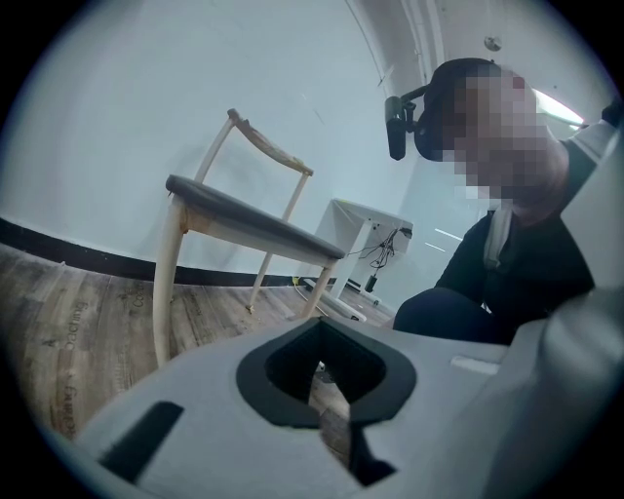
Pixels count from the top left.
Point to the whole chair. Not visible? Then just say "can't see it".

(248, 225)

